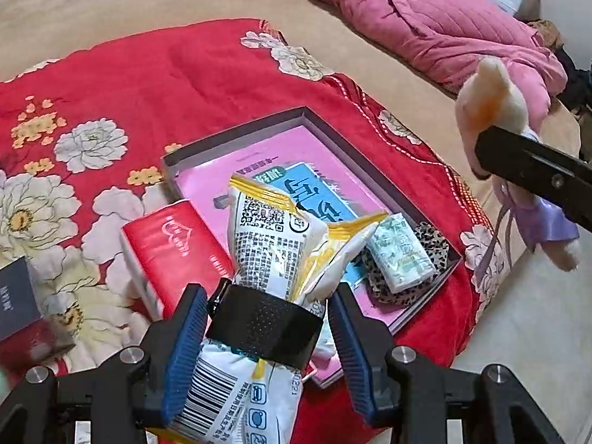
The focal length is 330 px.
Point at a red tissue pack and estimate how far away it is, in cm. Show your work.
Pixel: (176, 249)
Opposite edges: (131, 278), (214, 236)
Apparent span = √((214 - 131)² + (278 - 236)²) = 93 px
Physical span ≈ 7.5 cm
Depth = focal length · physical span / apparent span = 330 · 7.5 / 93 = 26.6 cm
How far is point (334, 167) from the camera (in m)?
0.438
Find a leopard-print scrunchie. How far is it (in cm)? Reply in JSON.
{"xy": [428, 249], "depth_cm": 33.6}
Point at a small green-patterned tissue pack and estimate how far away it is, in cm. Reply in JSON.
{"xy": [401, 255], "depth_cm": 31.5}
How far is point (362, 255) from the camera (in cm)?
34.5
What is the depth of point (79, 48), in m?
0.574
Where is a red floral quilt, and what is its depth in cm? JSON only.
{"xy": [111, 88], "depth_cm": 48.8}
